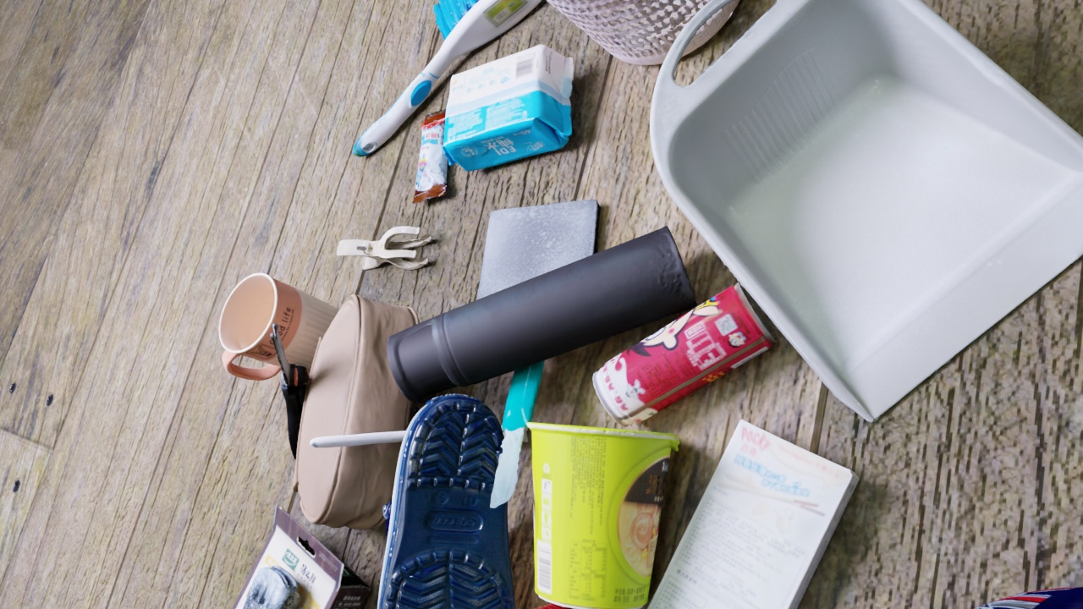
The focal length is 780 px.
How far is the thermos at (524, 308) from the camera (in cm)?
63.1
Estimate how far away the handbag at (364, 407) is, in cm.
71.3
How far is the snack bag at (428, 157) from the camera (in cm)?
82.8
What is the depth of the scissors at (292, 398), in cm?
71.1
